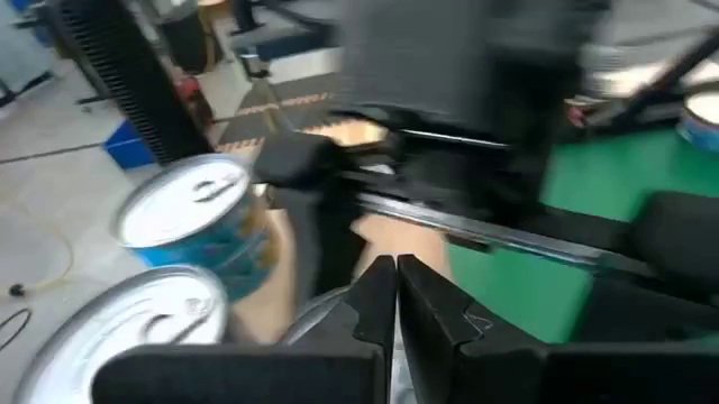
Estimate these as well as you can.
**Question:** What is the depth value of the spot at (x=139, y=47)? Answer in cm.
**Answer:** About 70.3 cm.

**Question:** How much is the distance from the spot at (x=676, y=203) to the spot at (x=566, y=222)? Answer in cm.
**Answer:** About 3.2 cm.

**Question:** Please tell me the depth of the spot at (x=676, y=203) as seen from the camera. Answer in cm.
**Answer:** About 10.5 cm.

**Question:** What is the depth value of the spot at (x=211, y=333)? Answer in cm.
**Answer:** About 14.6 cm.

**Question:** The spot at (x=23, y=128) vs the spot at (x=566, y=222): is the first one nearer the camera? (Y/N)
**Answer:** N.

**Question:** How do the spot at (x=497, y=285) and the spot at (x=473, y=372) compare, which is closer to the camera?
**Answer:** The spot at (x=473, y=372).

**Question:** What is the true 3D distance from the spot at (x=497, y=285) to the spot at (x=139, y=47)? Answer in cm.
**Answer:** About 76.8 cm.

